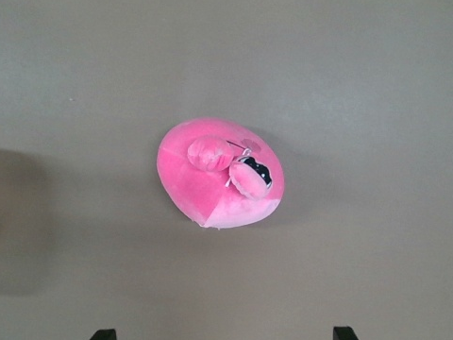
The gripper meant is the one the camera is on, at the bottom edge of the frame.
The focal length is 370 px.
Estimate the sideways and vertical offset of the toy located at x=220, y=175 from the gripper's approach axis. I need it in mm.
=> left: 24 millimetres / up: 59 millimetres
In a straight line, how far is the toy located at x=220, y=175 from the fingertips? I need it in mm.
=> 301 millimetres
